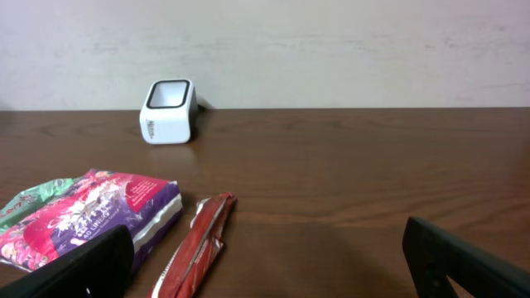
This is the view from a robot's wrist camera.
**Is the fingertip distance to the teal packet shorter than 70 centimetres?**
Yep.

